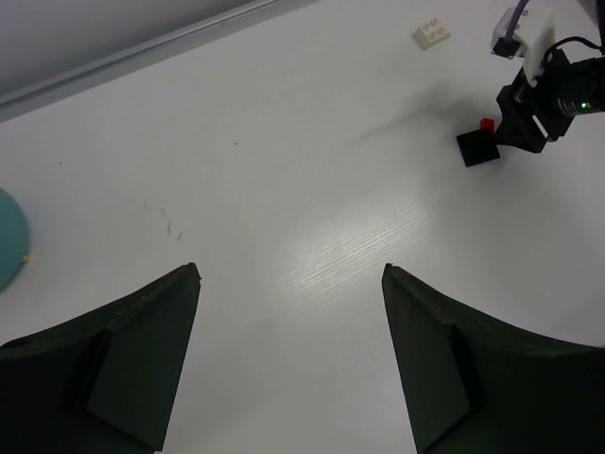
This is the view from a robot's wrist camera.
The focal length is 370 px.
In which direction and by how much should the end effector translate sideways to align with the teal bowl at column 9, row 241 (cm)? left 29.9
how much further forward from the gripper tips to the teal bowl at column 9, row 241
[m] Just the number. 0.154
